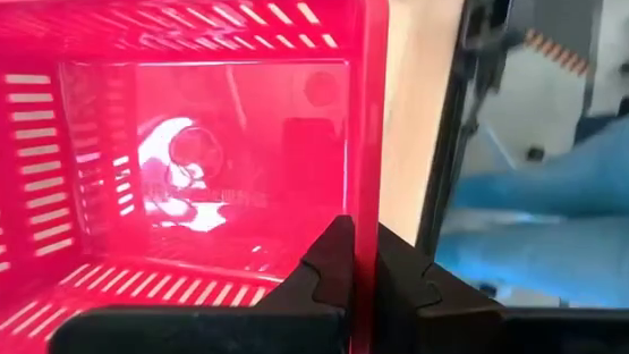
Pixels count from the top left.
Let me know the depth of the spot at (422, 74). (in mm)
318 millimeters
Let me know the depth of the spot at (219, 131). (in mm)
187 millimeters
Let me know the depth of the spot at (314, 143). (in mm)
174 millimeters
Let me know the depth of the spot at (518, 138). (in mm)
1553 millimeters
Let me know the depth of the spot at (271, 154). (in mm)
182 millimeters
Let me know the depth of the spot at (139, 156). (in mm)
201 millimeters
